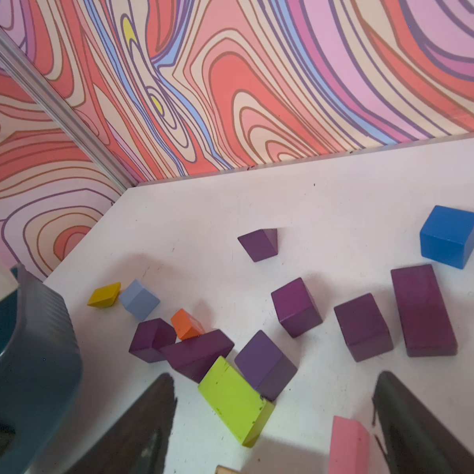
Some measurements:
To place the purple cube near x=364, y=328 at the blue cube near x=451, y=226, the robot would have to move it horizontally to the right in the image.
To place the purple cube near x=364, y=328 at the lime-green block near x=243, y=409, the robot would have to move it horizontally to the left in the image.
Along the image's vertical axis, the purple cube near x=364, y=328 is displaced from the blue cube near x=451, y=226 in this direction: down.
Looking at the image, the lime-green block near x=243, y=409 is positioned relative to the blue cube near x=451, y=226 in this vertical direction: down.
